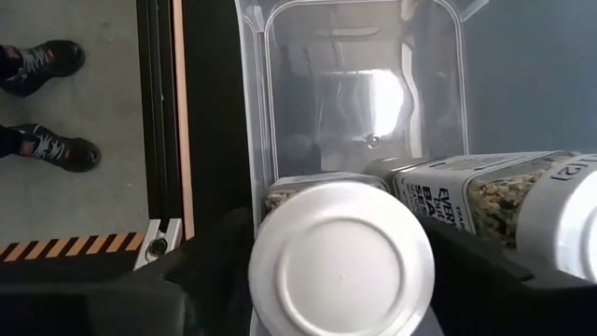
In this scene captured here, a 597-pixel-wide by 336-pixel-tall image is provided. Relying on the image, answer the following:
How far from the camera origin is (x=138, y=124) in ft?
3.438

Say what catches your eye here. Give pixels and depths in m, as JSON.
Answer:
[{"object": "white-lidded jar", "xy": [340, 266], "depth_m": 0.072}, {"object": "round lid", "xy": [279, 232], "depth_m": 0.074}]

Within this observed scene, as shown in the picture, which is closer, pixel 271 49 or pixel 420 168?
pixel 420 168

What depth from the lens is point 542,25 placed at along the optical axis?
0.632ft

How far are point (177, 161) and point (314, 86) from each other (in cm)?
9.6

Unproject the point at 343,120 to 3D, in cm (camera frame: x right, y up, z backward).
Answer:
(2.8, 3.0, -18.9)

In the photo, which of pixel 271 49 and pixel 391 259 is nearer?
pixel 391 259

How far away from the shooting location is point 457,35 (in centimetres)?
19.0

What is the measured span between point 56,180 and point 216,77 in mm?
1162

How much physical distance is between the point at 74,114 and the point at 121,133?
17.6 centimetres

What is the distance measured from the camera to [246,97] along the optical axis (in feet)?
0.582

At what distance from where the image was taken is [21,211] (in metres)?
1.040

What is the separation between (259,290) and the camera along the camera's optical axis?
0.073 metres

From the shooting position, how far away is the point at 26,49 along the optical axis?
0.975m

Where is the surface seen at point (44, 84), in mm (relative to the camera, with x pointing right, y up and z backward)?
(-876, 296, -1037)

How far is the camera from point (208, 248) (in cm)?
7.7

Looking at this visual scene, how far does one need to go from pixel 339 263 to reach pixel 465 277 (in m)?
0.034

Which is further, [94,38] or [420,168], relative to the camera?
[94,38]
